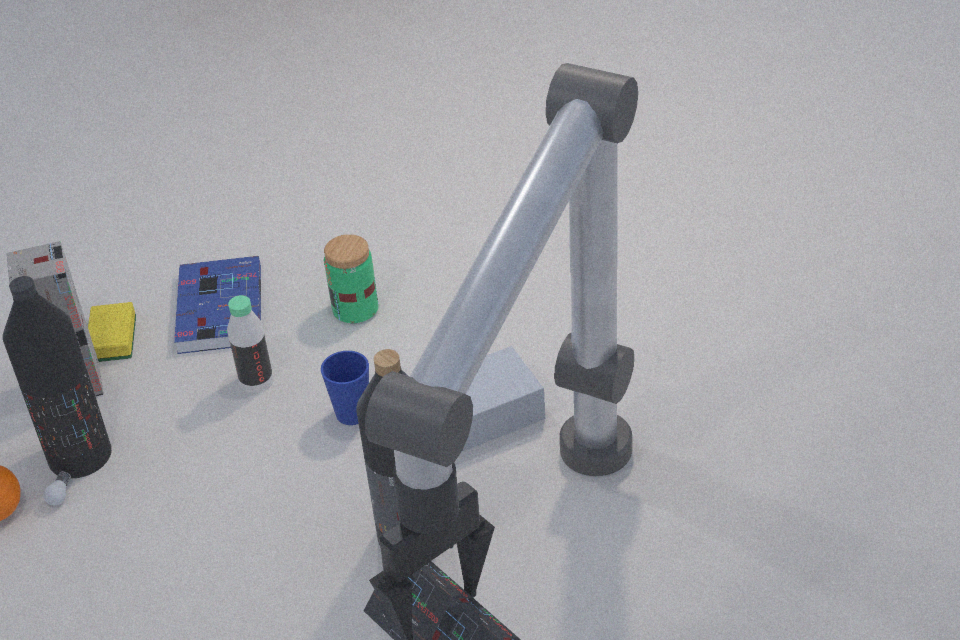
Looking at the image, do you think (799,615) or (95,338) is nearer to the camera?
(799,615)

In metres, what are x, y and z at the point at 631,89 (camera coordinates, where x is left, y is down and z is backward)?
(-0.166, -0.253, -1.702)

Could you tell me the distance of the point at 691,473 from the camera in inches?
80.42

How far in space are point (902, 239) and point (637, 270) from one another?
0.410 metres

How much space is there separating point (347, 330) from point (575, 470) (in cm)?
44.4

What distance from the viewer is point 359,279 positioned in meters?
2.247

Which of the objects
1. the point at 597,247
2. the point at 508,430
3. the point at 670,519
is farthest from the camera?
the point at 508,430

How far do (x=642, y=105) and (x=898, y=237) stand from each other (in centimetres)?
53.2

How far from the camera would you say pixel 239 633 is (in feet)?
6.217

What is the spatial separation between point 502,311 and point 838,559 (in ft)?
2.082

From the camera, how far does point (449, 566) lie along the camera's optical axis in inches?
76.86

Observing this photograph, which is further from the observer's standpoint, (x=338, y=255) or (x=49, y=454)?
(x=338, y=255)

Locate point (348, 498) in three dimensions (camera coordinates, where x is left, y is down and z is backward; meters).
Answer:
(0.174, 0.236, -2.048)

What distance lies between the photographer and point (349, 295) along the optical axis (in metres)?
2.262

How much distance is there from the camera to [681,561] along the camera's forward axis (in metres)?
1.935

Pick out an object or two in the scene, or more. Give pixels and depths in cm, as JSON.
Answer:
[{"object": "cup", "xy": [345, 383], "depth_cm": 208.2}]

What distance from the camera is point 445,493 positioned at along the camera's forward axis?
1.542 m

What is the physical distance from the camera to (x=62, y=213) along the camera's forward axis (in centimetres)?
255.5
